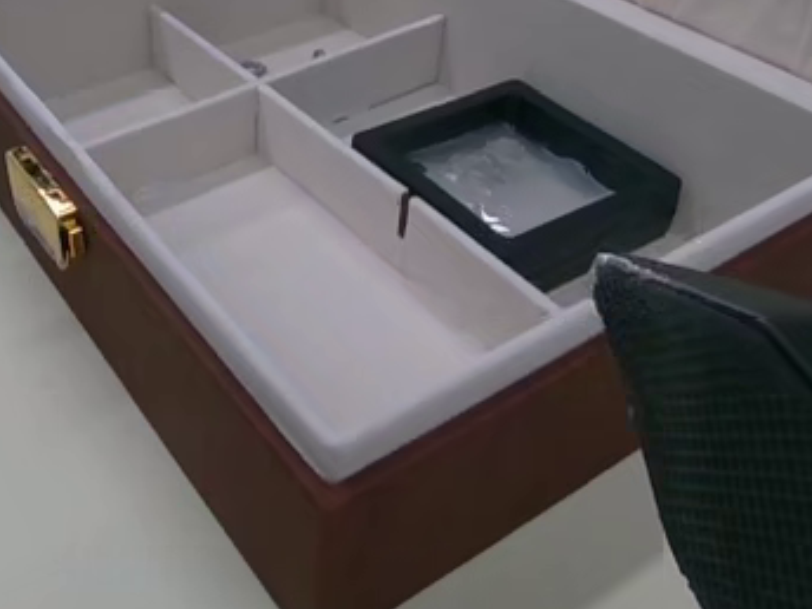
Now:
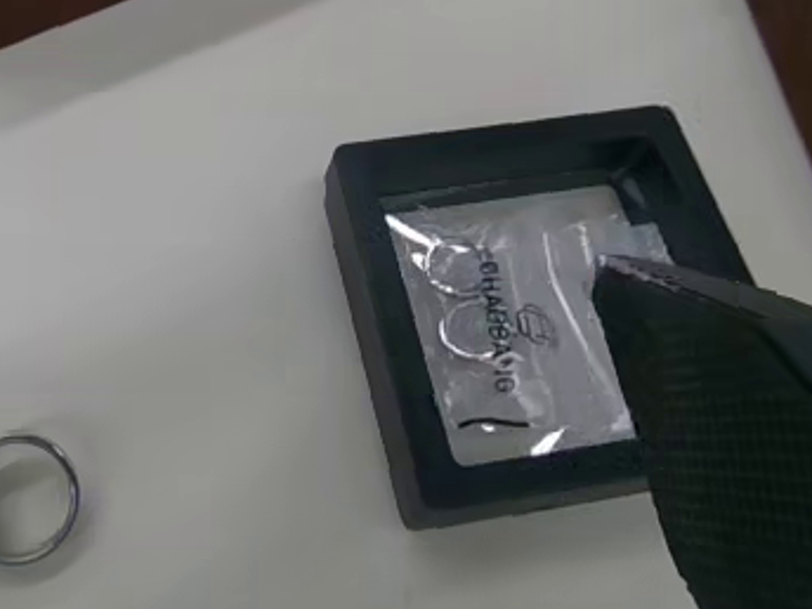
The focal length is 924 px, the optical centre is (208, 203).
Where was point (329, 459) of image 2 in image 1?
out of view
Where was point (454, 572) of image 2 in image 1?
out of view
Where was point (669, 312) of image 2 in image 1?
on the gripper
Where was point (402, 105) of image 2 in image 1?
out of view
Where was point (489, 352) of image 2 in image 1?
out of view
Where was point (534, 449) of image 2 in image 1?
out of view
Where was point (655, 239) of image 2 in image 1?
out of view
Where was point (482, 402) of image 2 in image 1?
out of view
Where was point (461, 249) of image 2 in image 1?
out of view
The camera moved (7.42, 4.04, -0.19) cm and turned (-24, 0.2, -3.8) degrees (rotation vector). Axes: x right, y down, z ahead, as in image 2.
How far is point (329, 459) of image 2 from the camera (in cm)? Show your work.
Match in image 1: out of view, so can't triangulate
Estimated depth ≈ 16.7 cm
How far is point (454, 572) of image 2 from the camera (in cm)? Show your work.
Match in image 1: out of view, so can't triangulate
Estimated depth ≈ 15.6 cm
